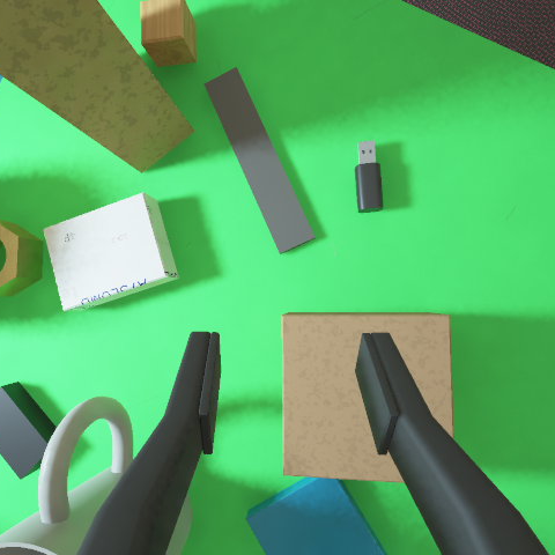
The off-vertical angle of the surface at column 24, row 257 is 0°.
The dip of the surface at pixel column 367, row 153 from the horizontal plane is 0°.
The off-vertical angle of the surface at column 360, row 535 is 90°.
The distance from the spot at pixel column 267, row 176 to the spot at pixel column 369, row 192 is 0.055 m.
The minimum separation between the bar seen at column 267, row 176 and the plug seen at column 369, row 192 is 0.025 m.
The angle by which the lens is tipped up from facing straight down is 7°.
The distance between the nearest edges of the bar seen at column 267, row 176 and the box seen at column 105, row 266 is 0.052 m.
